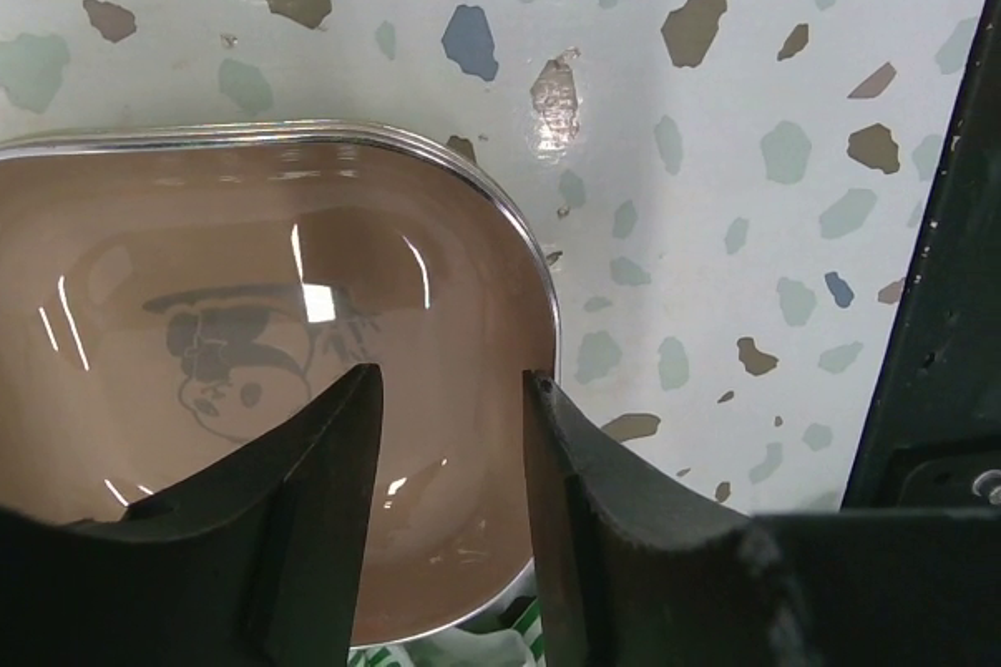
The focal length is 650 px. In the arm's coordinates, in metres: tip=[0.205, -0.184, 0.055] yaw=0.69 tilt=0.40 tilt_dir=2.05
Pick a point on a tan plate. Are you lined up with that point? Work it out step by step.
Tan plate: at (156, 292)
Where the gripper would land: (445, 313)
Error right in the image ≈ -0.073 m
Error up in the image ≈ 0.011 m
Image right, in the arm's axes = (cos(yaw), sin(yaw)) = (cos(0.69), sin(0.69)) = (0.771, 0.637)
Image up, in the arm's axes = (-sin(yaw), cos(yaw)) = (-0.637, 0.771)
Move = error right × image right + error up × image up = -0.073 × (0.771, 0.637) + 0.011 × (-0.637, 0.771) = (-0.063, -0.038) m
New position = tip + move = (0.205, -0.184) + (-0.063, -0.038) = (0.142, -0.222) m
Distance to move = √((-0.063)² + (-0.038)²) = 0.074 m
Lined up (within 0.02 m)? 0.074 ≥ 0.02, so no
